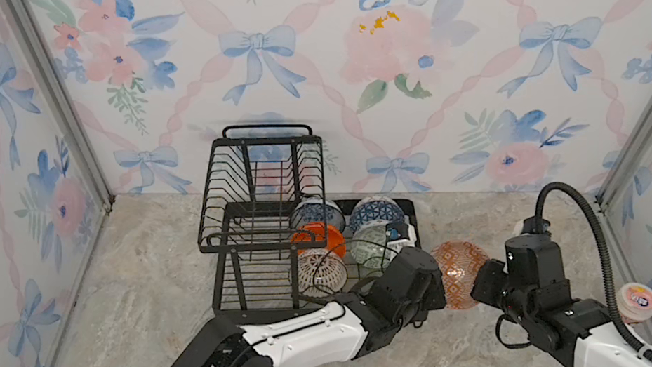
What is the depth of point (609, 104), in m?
1.069
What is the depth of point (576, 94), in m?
1.050
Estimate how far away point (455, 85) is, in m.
1.041
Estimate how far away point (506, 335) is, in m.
0.997
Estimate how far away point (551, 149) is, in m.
1.158
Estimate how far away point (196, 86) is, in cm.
104.1
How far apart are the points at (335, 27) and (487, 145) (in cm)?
43.0
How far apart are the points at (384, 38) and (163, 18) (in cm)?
40.0
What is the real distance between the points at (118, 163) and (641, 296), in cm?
109.6
